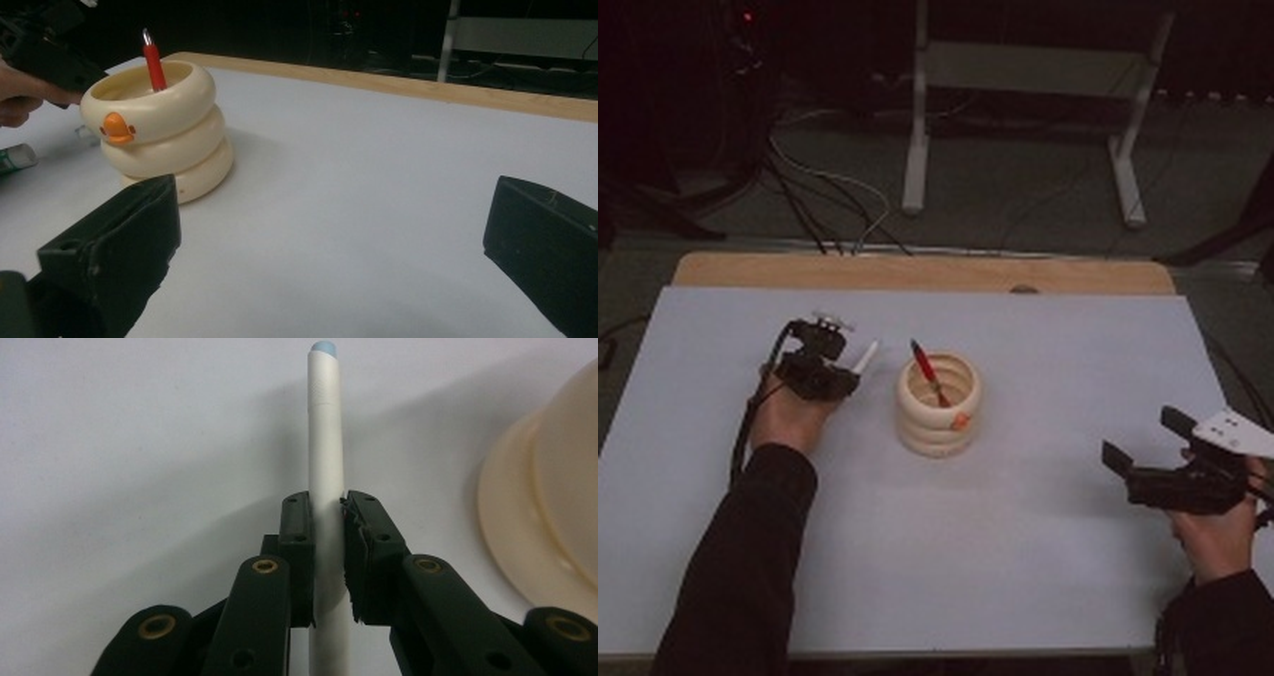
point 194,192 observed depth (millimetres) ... 261
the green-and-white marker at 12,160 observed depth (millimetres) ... 332
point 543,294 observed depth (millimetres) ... 68
